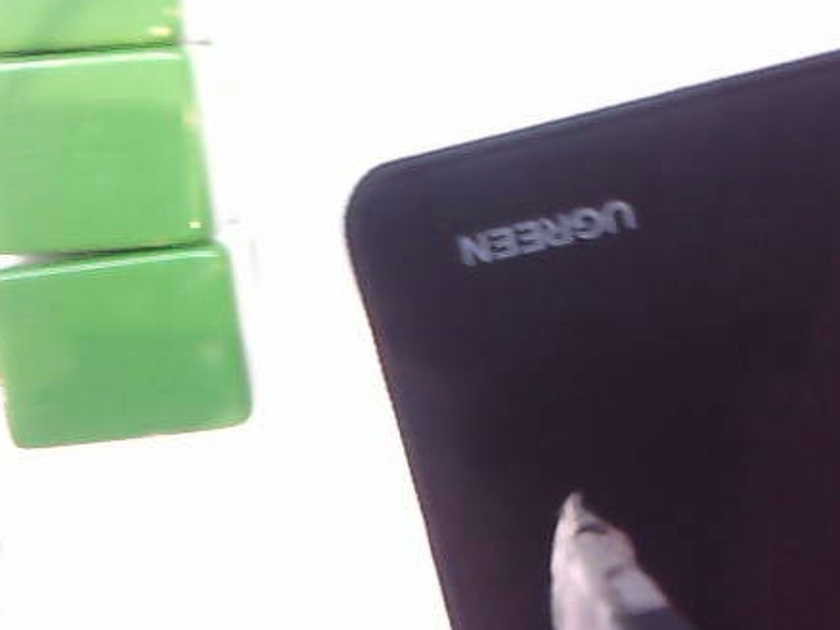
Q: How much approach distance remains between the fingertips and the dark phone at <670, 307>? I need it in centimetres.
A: 8.4 cm
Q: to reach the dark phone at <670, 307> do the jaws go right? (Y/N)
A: Y
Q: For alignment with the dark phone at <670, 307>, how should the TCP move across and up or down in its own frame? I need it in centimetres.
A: right 7.4 cm, down 3.1 cm
